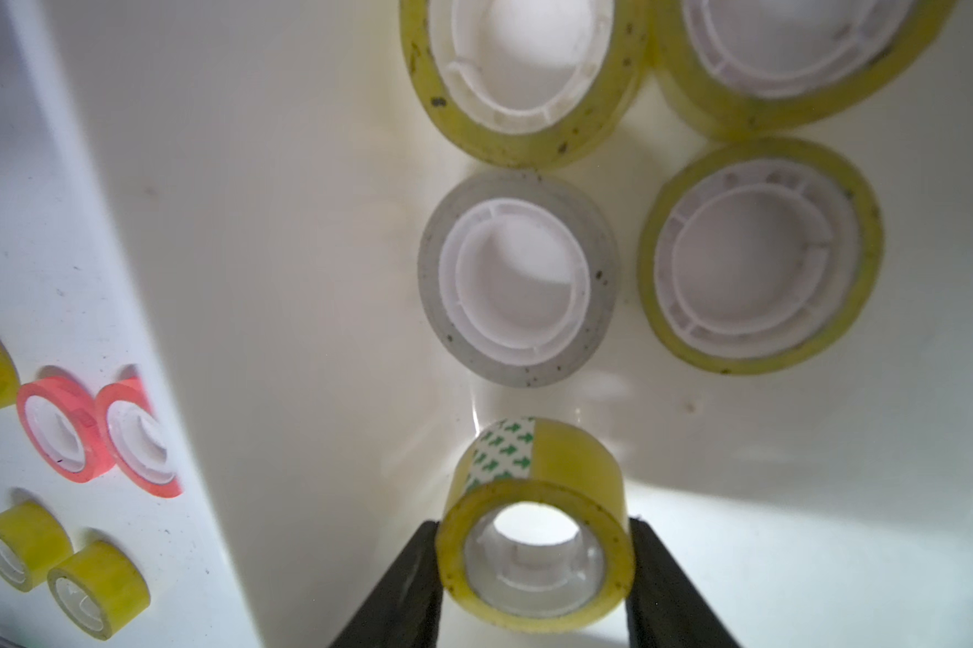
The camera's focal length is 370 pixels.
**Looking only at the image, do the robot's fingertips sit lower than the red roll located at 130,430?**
yes

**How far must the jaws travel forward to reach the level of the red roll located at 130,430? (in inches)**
roughly 2.7in

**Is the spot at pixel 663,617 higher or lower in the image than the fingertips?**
lower

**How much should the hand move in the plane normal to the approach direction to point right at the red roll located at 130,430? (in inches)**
7.3in to the left, 1.1in down

